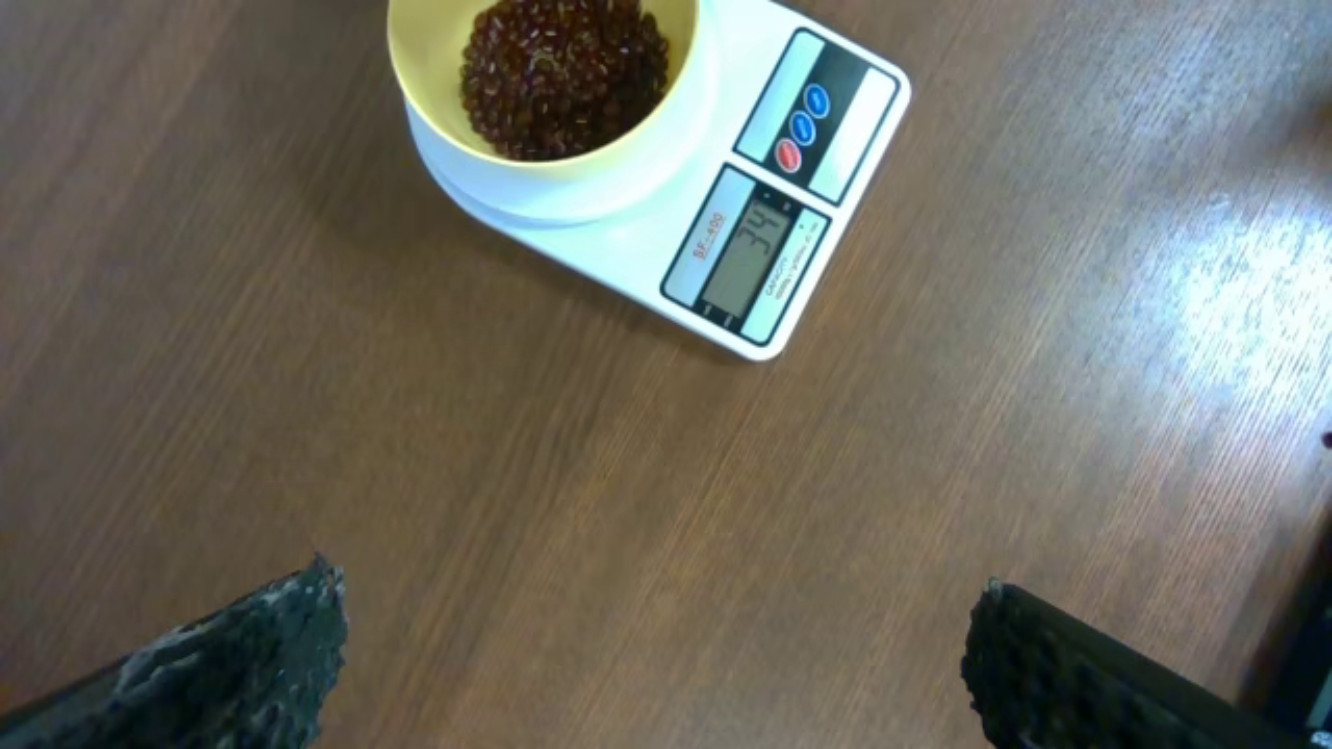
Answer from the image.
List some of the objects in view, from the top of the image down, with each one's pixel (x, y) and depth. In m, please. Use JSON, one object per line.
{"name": "yellow bowl", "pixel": [427, 38], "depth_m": 0.273}
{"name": "dark red beans", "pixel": [544, 80], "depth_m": 0.292}
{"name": "white digital kitchen scale", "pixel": [727, 227], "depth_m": 0.307}

